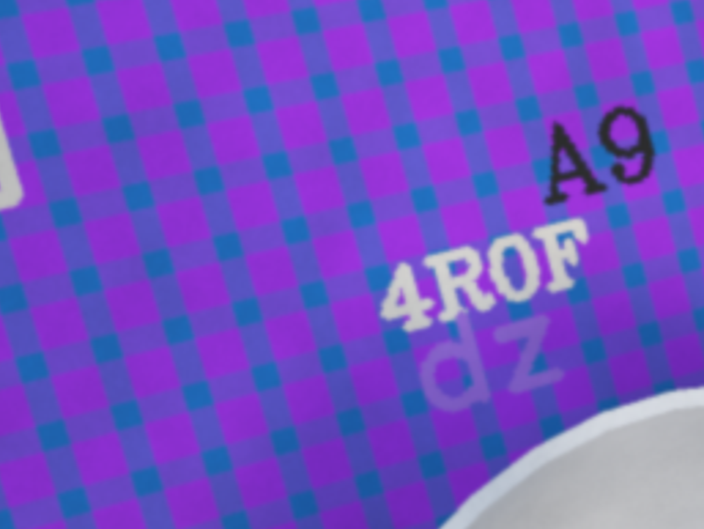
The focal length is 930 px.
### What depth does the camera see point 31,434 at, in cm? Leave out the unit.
19.3

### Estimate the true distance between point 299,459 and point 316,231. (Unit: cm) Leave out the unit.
4.7

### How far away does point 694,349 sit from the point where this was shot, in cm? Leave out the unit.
19.8

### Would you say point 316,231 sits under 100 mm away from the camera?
no

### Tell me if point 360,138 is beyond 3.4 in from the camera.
yes

